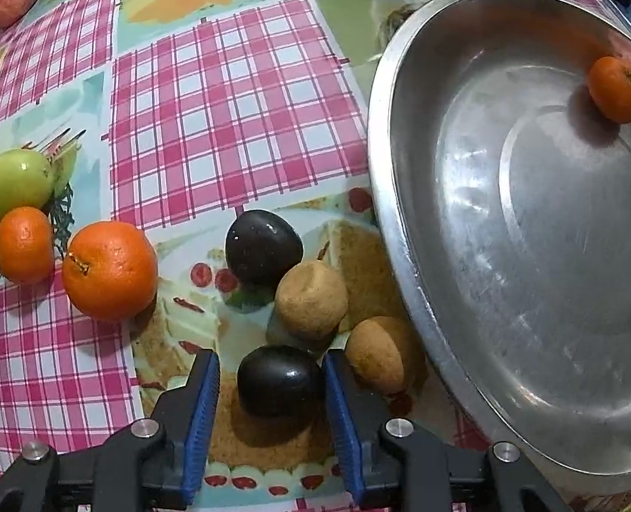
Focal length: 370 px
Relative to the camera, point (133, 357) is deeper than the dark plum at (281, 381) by 2.6 centimetres.
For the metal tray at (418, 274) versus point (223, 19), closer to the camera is the metal tray at (418, 274).
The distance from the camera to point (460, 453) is 7.4 centimetres.
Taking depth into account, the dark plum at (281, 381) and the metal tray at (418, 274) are 5.3 centimetres apart.
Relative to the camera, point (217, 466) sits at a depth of 12.2 centimetres.
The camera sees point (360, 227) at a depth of 14.2 centimetres.
